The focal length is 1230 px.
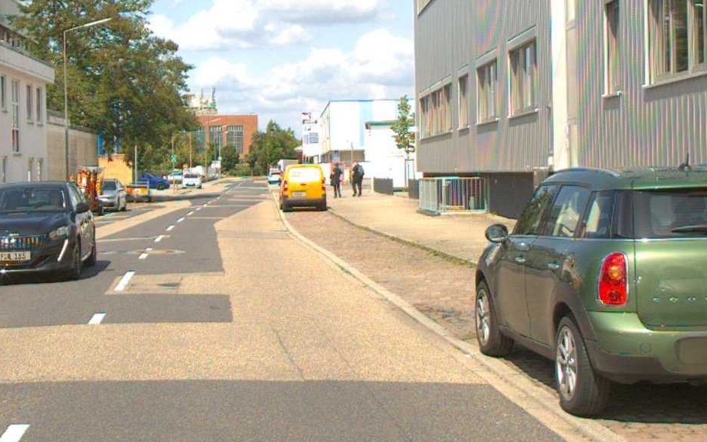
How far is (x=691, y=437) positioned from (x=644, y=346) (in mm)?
589

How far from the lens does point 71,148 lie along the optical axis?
64.3 meters

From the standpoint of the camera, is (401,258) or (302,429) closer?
(302,429)

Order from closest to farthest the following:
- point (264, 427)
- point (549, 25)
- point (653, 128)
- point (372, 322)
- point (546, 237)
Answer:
point (264, 427), point (546, 237), point (372, 322), point (653, 128), point (549, 25)

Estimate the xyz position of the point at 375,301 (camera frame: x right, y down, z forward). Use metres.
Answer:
(0.27, 0.96, 15.53)

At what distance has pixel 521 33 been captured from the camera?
29284 millimetres

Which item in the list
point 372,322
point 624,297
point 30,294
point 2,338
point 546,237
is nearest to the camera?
point 624,297

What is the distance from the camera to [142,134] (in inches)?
2913

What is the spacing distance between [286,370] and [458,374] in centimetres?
133

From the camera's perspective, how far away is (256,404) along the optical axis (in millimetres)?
8246

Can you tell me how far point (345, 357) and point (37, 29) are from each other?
216 feet

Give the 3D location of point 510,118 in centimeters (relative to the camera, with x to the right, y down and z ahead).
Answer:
(391, -246, 3111)

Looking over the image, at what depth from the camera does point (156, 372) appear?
944 centimetres

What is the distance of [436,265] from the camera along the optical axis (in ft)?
69.7

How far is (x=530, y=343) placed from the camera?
9.74 meters

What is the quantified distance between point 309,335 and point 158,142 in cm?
6168

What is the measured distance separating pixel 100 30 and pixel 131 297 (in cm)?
5667

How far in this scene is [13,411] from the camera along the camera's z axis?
25.6 feet

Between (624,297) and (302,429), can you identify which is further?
(624,297)

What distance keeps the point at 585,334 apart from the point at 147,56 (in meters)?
71.7

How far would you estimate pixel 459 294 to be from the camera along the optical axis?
15.9 metres

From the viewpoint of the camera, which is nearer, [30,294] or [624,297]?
[624,297]

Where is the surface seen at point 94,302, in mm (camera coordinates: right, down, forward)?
(-3139, 941, 14731)
